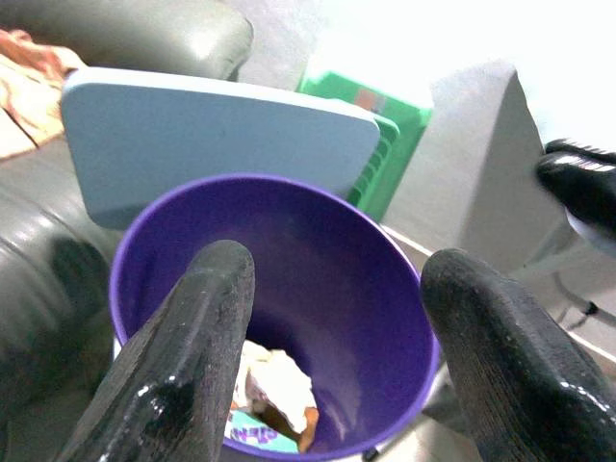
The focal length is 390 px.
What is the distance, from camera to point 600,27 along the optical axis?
847 millimetres

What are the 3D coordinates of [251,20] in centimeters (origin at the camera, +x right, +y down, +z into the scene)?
(-16.6, -57.0, 105.6)

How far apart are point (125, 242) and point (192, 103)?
0.566ft

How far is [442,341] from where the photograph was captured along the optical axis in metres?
0.095

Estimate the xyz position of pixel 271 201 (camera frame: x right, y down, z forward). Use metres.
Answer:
(-0.046, -0.032, 0.440)

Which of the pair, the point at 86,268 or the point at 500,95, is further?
the point at 500,95

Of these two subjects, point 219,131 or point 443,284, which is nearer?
point 443,284

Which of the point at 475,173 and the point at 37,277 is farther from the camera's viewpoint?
the point at 475,173

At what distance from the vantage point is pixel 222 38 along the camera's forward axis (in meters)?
0.722

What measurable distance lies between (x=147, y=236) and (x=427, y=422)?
0.915 meters

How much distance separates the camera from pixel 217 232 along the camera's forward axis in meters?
0.432

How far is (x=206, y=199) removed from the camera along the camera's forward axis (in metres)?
0.398

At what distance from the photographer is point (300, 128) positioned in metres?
0.479

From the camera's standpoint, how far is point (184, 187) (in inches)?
14.68

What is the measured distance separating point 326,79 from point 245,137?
359mm

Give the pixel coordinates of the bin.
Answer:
[317,290]

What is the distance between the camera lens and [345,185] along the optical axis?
0.573m

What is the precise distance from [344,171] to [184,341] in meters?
0.508
